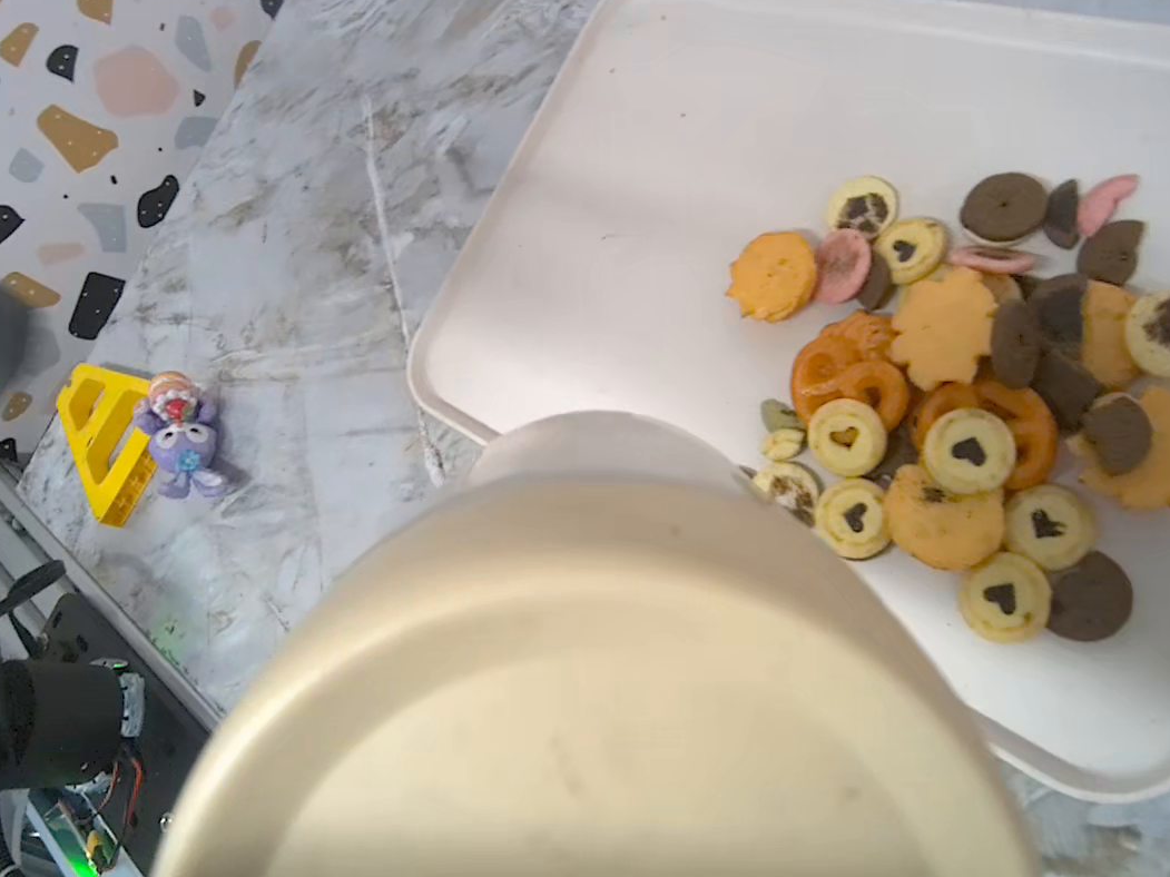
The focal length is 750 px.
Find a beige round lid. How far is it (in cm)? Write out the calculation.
Location: (596, 850)
Opposite edges: (178, 803), (1010, 803)
Size in the image = 1010 - 178 = 832 px
Physical size ≈ 6.9 cm
Depth = focal length · physical size / size in the image = 750 · 6.9 / 832 = 6.2 cm
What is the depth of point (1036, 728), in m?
0.26
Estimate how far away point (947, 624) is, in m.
0.28
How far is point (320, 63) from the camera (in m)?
0.56
